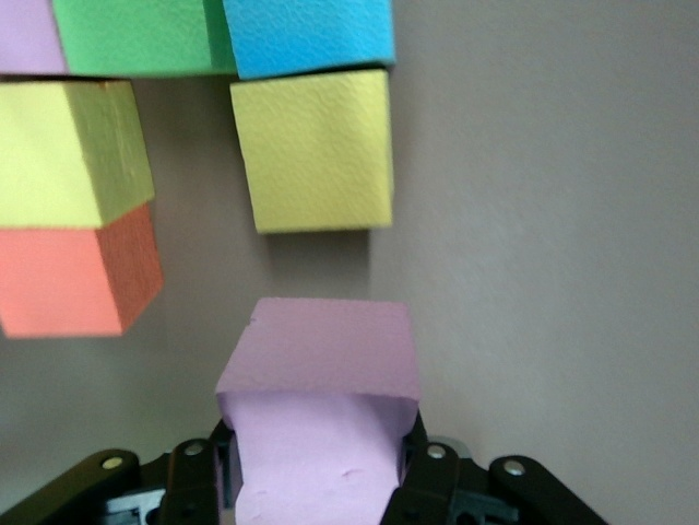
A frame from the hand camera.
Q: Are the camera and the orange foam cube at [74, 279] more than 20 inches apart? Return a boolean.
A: False
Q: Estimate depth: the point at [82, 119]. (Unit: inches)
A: 7.2
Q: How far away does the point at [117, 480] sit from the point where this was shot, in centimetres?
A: 10.1
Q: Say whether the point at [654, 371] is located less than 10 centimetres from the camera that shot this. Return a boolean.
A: False
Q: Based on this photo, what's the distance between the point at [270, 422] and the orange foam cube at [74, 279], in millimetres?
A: 146
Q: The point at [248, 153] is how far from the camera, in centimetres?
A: 17.1
